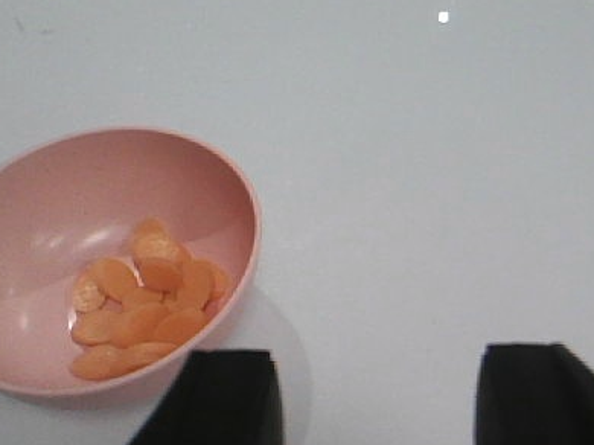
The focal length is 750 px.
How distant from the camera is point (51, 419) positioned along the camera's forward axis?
330 millimetres

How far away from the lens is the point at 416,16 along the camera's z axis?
0.491 m

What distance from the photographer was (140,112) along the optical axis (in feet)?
1.465

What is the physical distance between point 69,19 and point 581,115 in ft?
1.093

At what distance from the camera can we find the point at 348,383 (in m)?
0.329

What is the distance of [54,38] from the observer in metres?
0.496

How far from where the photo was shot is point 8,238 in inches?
13.80

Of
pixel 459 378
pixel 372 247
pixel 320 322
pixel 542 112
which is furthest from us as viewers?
pixel 542 112

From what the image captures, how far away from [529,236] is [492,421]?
28.5cm

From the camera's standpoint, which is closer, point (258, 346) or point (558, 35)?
point (258, 346)

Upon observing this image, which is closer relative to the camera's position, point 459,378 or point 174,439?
point 174,439

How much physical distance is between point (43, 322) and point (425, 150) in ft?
0.697

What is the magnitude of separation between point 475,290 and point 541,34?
20.7 cm

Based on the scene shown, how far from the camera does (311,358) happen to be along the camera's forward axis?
1.107 ft

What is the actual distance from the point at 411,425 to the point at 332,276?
0.082 meters

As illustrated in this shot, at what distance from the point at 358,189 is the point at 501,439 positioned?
0.998ft

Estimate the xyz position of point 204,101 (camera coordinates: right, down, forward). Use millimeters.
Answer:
(-54, -72, 449)

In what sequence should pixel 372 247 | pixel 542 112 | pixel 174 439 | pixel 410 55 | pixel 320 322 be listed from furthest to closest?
pixel 410 55
pixel 542 112
pixel 372 247
pixel 320 322
pixel 174 439

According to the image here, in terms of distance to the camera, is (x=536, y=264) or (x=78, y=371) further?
(x=536, y=264)

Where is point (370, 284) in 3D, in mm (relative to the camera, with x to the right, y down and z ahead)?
(36, 30, 360)

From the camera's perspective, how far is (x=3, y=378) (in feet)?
0.996

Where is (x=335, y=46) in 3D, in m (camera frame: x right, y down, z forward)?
(0.025, -0.112, 0.475)

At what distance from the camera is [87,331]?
1.118 feet
